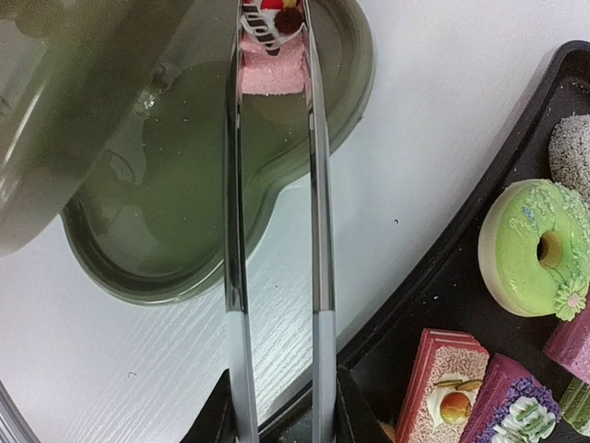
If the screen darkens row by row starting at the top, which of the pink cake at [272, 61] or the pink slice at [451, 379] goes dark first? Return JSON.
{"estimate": "the pink cake"}

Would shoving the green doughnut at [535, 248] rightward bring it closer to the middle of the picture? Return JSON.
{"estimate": "no"}

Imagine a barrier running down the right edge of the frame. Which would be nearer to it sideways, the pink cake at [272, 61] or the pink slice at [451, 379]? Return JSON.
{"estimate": "the pink slice"}

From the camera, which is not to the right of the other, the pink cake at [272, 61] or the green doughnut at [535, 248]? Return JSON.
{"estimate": "the pink cake"}

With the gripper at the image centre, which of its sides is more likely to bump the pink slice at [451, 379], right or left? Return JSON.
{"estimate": "right"}

